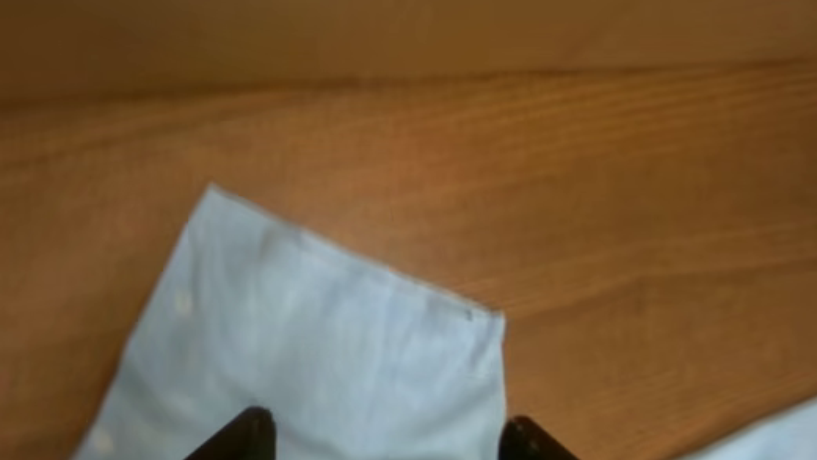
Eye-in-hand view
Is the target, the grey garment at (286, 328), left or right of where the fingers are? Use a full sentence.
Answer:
To line up with the grey garment at (286, 328), the gripper must shift left.
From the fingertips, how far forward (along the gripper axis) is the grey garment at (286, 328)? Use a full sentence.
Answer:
The remaining forward travel before the fingers are even with the grey garment at (286, 328) is 0.151 meters.
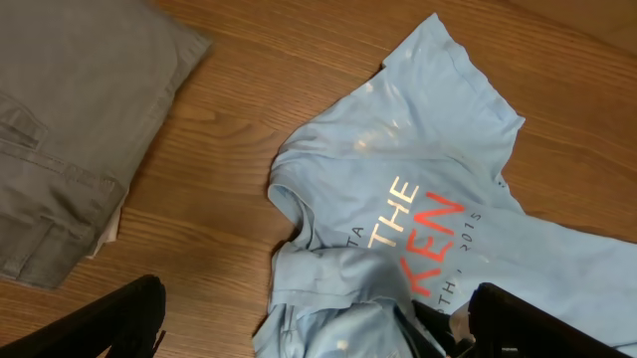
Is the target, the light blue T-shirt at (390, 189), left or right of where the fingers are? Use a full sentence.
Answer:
To line up with the light blue T-shirt at (390, 189), the gripper must shift right.
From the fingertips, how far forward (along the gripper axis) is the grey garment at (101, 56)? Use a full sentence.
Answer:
The remaining forward travel before the fingers are even with the grey garment at (101, 56) is 0.211 meters.
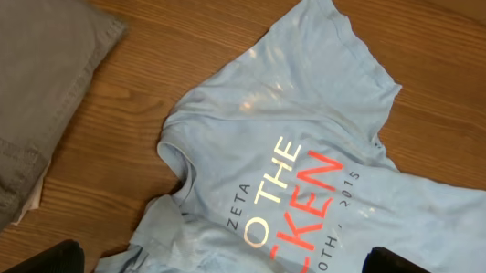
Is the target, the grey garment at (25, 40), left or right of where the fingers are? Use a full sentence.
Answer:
To line up with the grey garment at (25, 40), the gripper must shift left.
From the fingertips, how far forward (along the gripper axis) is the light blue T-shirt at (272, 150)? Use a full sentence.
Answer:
The remaining forward travel before the fingers are even with the light blue T-shirt at (272, 150) is 0.273 meters.
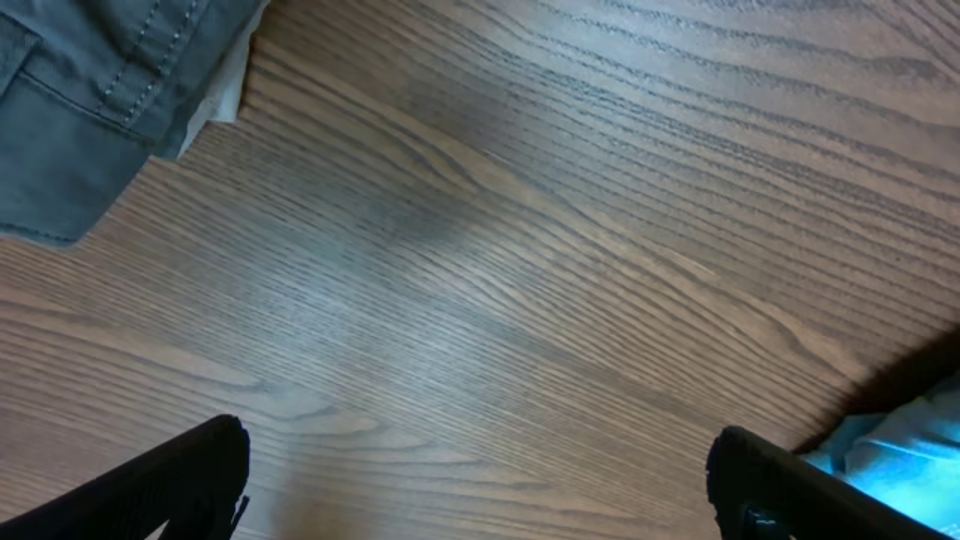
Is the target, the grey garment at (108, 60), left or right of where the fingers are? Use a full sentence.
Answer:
To line up with the grey garment at (108, 60), the gripper must shift left.
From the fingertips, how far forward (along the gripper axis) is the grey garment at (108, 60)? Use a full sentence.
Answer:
The remaining forward travel before the fingers are even with the grey garment at (108, 60) is 0.059 meters.
